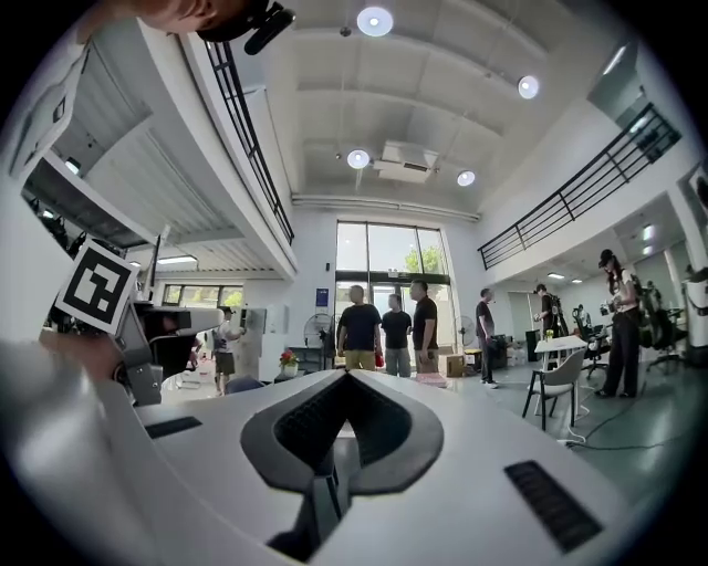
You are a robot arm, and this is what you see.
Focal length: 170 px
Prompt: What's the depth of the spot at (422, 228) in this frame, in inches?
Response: About 202.5in from the camera.

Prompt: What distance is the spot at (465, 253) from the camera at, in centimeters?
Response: It's 472.5cm away.

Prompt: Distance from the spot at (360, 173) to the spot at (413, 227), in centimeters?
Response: Best guess: 241.8cm.

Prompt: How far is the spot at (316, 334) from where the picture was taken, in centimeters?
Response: I'd estimate 371.7cm.

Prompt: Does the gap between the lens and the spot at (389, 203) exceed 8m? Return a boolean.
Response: False

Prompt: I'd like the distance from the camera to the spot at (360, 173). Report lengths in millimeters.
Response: It's about 3823mm away.

